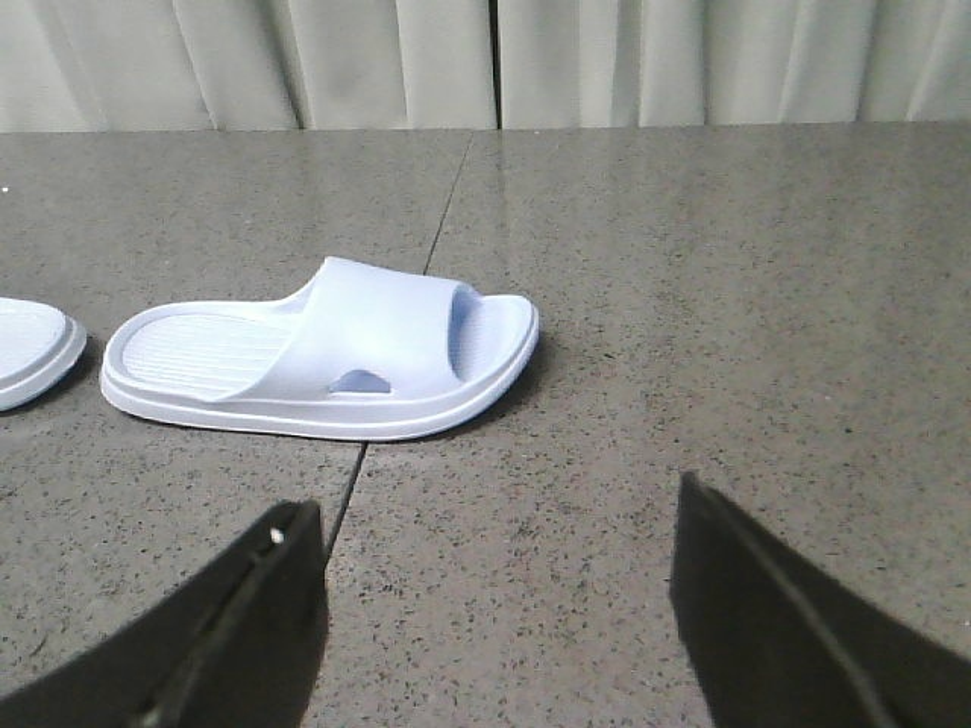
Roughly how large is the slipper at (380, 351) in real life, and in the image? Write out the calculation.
Real size ≈ 22.7 cm
Edges: (118, 329), (523, 364)
Apparent size = sqrt((523 - 118)^2 + (364 - 329)^2) = 407 px
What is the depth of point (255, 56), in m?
0.700
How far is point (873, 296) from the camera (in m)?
0.457
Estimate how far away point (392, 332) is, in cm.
38.0
